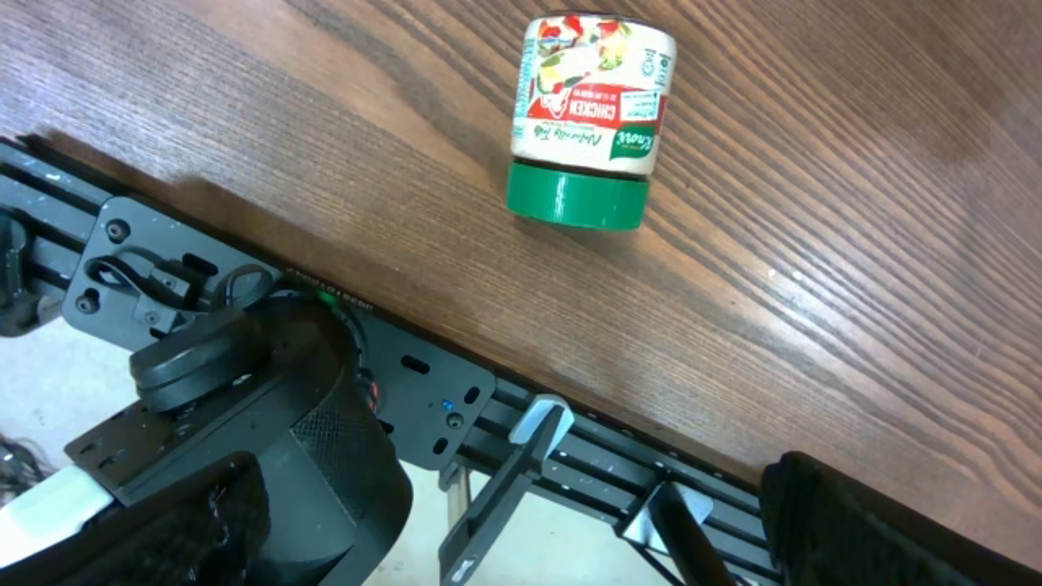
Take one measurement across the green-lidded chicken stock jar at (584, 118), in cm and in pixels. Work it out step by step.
Actual size ~ 6.2 cm
Edge pixels: (514, 109), (659, 129)
Size in pixels = sqrt((659 - 514)**2 + (129 - 109)**2) = 146 px
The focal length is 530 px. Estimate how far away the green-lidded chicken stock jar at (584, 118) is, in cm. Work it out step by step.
Depth = focal length * actual size / size in pixels = 530 * 6.2 / 146 = 22.5 cm
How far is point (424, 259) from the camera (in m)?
0.286
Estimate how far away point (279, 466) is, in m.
0.130
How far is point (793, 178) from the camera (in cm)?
30.4
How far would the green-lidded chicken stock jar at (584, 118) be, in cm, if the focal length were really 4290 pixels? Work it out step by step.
Depth = focal length * actual size / size in pixels = 4290 * 6.2 / 146 = 182.2 cm
